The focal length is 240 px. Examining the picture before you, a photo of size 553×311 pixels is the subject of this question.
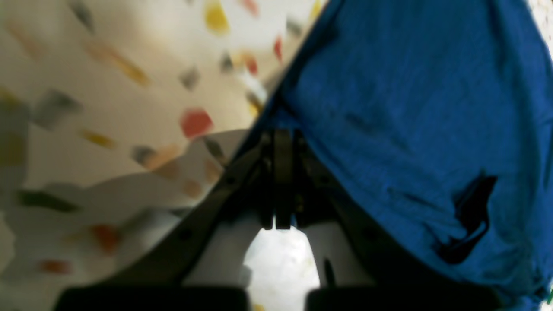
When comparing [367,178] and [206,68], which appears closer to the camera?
[206,68]

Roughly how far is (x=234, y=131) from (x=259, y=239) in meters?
0.06

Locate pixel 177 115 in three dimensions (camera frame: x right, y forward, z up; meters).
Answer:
(-0.046, 0.104, 0.019)

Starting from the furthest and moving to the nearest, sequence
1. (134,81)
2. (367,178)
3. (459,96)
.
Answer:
(459,96) > (367,178) > (134,81)

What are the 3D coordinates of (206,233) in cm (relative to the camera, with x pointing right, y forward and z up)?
(-2.0, 6.4, -2.1)

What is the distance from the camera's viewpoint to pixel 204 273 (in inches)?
2.43

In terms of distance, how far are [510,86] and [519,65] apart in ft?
0.07

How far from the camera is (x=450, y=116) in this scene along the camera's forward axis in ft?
0.61

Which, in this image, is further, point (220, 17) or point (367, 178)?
point (367, 178)

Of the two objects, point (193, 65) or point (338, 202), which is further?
point (193, 65)

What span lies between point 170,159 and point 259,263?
72mm

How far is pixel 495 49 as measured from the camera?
0.657 feet

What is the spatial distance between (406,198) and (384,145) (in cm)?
4.6

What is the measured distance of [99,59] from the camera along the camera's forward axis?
90 millimetres

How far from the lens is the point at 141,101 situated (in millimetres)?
98

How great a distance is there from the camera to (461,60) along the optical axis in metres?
0.18

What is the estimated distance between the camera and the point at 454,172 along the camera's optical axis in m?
0.20

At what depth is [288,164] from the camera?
9.9 centimetres

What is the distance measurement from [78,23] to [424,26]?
196 millimetres

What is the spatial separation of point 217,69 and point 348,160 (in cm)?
8.9

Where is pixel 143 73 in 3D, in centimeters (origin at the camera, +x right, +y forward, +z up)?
(-5.7, 9.7, 3.5)

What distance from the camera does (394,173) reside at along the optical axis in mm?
160

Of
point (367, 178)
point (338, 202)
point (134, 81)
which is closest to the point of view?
point (338, 202)
